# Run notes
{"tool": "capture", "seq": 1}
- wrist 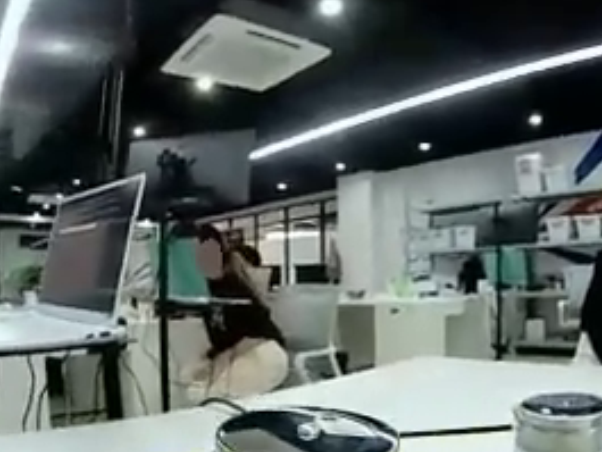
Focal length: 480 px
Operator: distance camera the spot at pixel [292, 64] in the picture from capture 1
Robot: The distance between the lens and the spot at pixel [292, 64] in the picture from capture 1 is 3.50 m.
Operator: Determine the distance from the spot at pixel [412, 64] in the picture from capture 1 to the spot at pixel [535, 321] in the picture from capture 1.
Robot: A string stretched from the spot at pixel [412, 64] in the picture from capture 1 to the spot at pixel [535, 321] in the picture from capture 1 would measure 2.93 m.
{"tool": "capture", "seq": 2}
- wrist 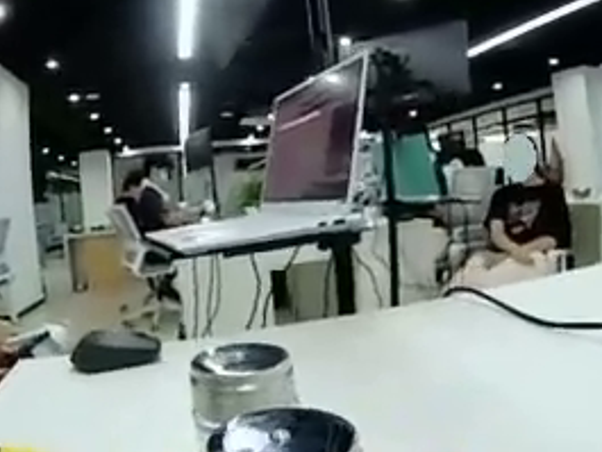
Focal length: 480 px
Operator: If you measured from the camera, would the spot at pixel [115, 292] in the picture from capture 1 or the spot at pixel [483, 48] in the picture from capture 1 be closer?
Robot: In the depth comparison of the spot at pixel [115, 292] in the picture from capture 1 and the spot at pixel [483, 48] in the picture from capture 1, the closer one is the spot at pixel [115, 292] in the picture from capture 1.
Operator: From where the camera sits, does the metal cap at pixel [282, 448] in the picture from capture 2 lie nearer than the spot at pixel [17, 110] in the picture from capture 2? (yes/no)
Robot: Yes
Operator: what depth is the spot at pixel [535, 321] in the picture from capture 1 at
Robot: The scene depth at the spot at pixel [535, 321] in the picture from capture 1 is 4.62 m.
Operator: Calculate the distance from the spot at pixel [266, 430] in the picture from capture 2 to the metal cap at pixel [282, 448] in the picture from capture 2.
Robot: Going straight from the spot at pixel [266, 430] in the picture from capture 2 to the metal cap at pixel [282, 448] in the picture from capture 2 covers 0.01 m.
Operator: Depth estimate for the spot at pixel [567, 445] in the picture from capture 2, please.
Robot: The spot at pixel [567, 445] in the picture from capture 2 has a depth from the camera of 0.23 m.
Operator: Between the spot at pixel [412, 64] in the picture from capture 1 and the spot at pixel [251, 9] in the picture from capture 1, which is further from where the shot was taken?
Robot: Between the spot at pixel [251, 9] in the picture from capture 1 and the spot at pixel [412, 64] in the picture from capture 1, the object deeper in the scene is the spot at pixel [412, 64] in the picture from capture 1.
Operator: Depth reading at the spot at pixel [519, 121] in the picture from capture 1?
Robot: The z-distance from the camera to the spot at pixel [519, 121] in the picture from capture 1 is 5.20 m.
